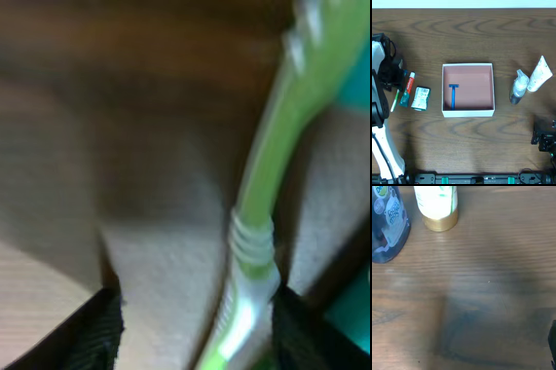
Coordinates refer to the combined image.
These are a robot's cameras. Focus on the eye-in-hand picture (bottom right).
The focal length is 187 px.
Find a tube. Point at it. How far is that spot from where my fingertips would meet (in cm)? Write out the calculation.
Where the fingertips would meet: at (456, 334), depth ≈ 9.5 cm
Tube: at (436, 191), depth ≈ 19.3 cm
Ahead = object depth - fingertip depth = 19.3 - 9.5 = 9.8 cm
Right of the fingertips ≈ -2.0 cm
Down from the fingertips ≈ -11.1 cm
Distance = √(ahead² + right² + down²) = √(9.8² + (-2.0)² + (-11.1)²) = 14.9 cm
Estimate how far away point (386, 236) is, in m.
0.199
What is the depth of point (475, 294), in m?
0.197
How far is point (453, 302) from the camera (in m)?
0.194
